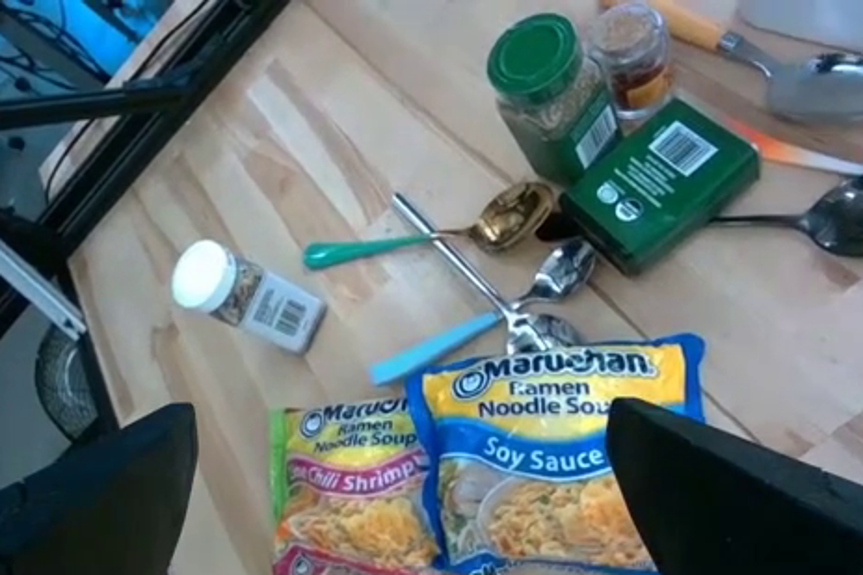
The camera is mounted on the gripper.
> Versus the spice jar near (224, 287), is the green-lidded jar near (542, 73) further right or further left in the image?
Right
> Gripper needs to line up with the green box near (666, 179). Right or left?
Right
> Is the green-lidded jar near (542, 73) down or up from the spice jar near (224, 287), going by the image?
Up
